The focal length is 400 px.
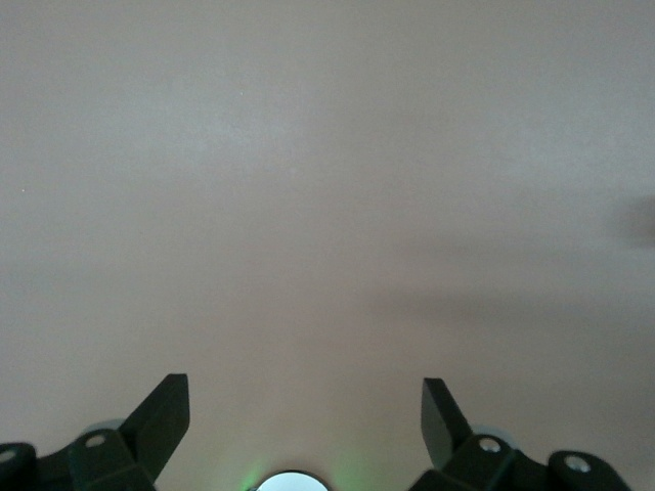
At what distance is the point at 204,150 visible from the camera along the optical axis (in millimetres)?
611

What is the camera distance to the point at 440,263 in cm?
63.3

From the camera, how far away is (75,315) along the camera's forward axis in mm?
667

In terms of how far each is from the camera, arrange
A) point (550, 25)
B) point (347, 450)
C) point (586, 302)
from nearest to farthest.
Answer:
point (550, 25) → point (586, 302) → point (347, 450)

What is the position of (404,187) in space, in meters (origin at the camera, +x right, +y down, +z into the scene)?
(0.114, -0.096, 0.613)

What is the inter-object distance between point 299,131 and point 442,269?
0.31m

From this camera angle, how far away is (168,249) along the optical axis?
0.64m

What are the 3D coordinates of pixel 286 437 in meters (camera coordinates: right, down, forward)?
(-0.079, 0.331, 0.697)

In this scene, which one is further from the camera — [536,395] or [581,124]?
[536,395]

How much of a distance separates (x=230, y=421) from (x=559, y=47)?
793 millimetres

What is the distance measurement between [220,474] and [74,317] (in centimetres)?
37.8

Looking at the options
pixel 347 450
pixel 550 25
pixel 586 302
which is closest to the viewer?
pixel 550 25

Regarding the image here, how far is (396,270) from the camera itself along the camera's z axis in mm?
637

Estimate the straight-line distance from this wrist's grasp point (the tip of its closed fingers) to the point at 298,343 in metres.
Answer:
0.51

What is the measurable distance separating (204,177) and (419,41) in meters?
0.38

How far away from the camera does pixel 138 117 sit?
604 millimetres

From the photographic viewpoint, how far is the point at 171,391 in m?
0.14

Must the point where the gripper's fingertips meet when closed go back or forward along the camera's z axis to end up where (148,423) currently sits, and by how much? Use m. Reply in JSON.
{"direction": "back", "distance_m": 0.047}

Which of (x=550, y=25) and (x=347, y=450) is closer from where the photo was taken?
(x=550, y=25)

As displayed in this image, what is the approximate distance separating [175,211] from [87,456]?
0.57 metres

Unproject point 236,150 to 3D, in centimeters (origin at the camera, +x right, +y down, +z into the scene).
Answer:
(-14.4, -15.2, 61.0)

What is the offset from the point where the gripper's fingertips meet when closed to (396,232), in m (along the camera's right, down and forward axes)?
(0.114, -0.089, 0.461)

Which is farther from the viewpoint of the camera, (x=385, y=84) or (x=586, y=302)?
(x=586, y=302)

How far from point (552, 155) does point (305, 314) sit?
0.46 m

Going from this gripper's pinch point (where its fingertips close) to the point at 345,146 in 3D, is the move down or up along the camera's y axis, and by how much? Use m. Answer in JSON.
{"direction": "up", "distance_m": 0.219}

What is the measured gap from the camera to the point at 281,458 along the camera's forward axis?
2.311 ft

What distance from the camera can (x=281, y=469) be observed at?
70.8 centimetres
